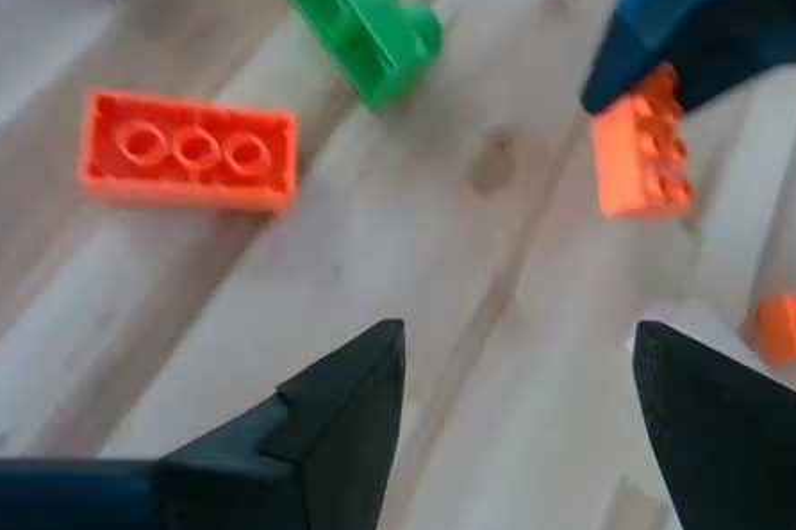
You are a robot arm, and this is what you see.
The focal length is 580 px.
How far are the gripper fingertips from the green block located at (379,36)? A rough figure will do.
0.16 m, roughly.
